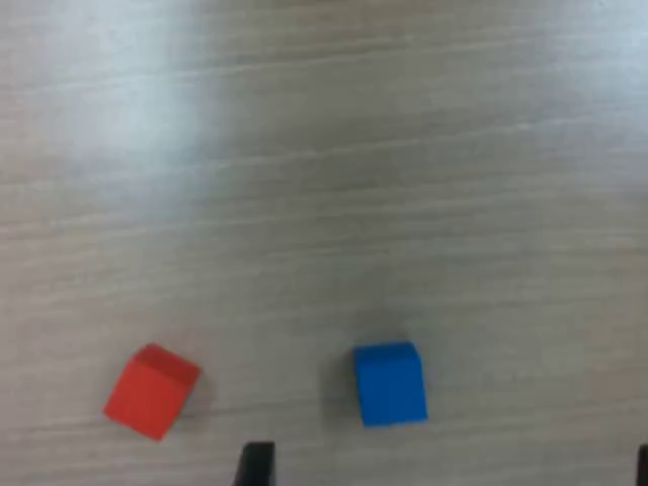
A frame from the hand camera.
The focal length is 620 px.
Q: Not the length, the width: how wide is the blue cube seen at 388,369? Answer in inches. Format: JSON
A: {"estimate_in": 1.0}
